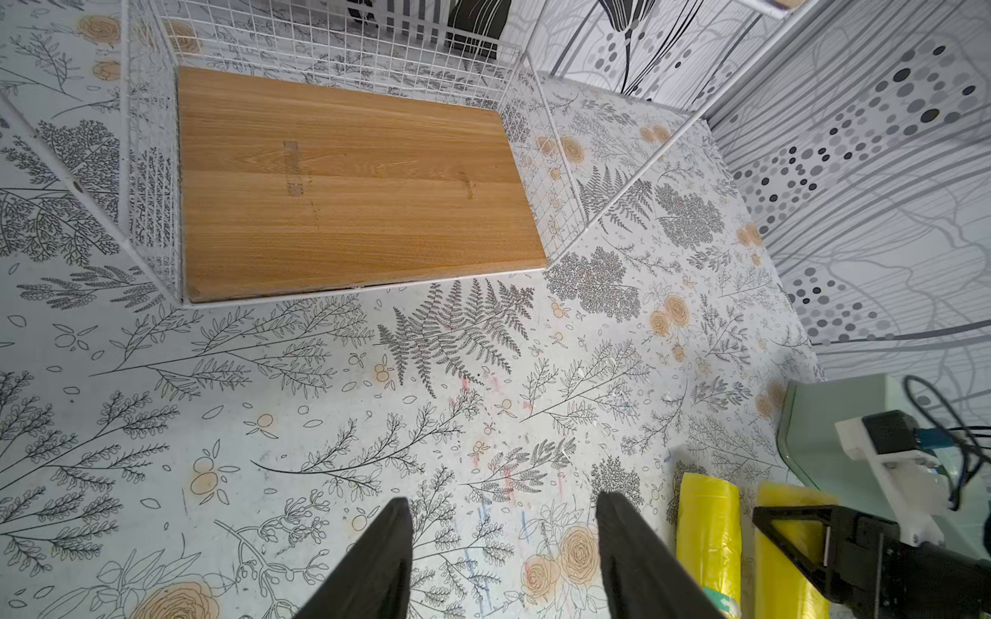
Query: Vertical misalignment, gripper frame, to the bottom board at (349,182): how much and which way? I need it in centimeters.
Result: up by 4.5
Query: How far does the bottom board sit to either side of the jaws? I need it in centimeters.
Result: left by 13.1
Query: Going 50 centimetres along the direction the fingers point: short of the bottom board still? Return a boolean.
Result: false
